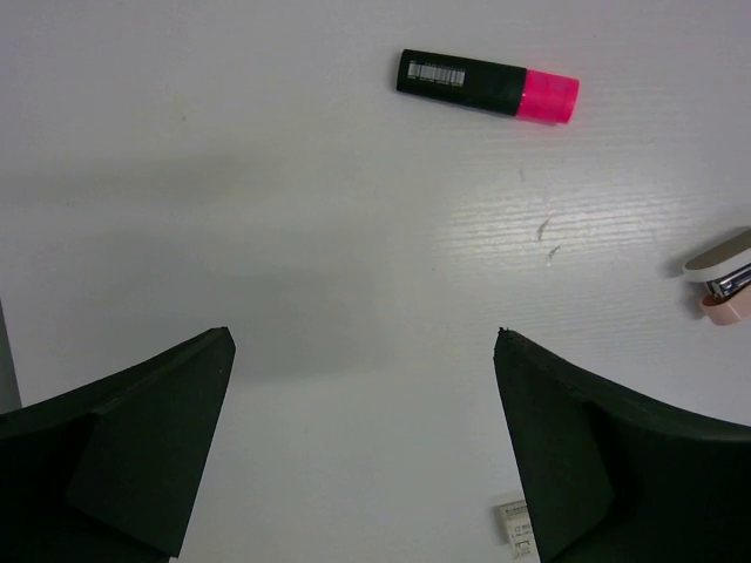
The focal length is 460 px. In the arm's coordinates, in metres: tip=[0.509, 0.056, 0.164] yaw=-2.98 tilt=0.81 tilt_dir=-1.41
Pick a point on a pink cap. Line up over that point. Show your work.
Pink cap: pixel (548, 96)
Going straight down, the gripper lands at: (367, 297)
Error right in the picture ≈ 0.105 m
Error up in the picture ≈ 0.117 m
Picture right, in the arm's axes = (cos(yaw), sin(yaw)) = (cos(-2.98), sin(-2.98)) = (-0.987, -0.161)
Picture up, in the arm's axes = (-sin(yaw), cos(yaw)) = (0.161, -0.987)
Move = error right × picture right + error up × picture up = 0.105 × (-0.987, -0.161) + 0.117 × (0.161, -0.987) = (-0.085, -0.132) m
Goal = tip + move = (0.509, 0.056) + (-0.085, -0.132) = (0.424, -0.076) m
Length of the move = √((-0.085)² + (-0.132)²) = 0.157 m
Lined up already (within 0.02 m)? 0.157 ≥ 0.02, so no
